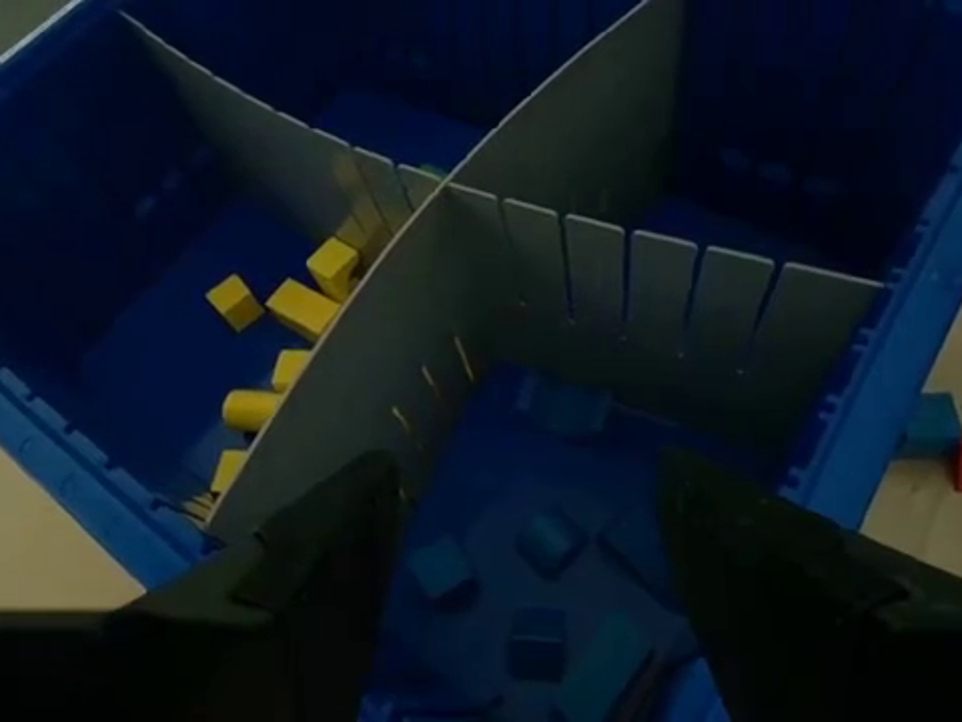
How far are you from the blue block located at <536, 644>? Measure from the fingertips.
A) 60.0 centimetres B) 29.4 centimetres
B
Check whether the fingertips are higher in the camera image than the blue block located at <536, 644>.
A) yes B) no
A
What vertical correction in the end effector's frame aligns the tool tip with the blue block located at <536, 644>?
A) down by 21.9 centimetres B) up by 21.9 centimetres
A
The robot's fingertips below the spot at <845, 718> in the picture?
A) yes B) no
B
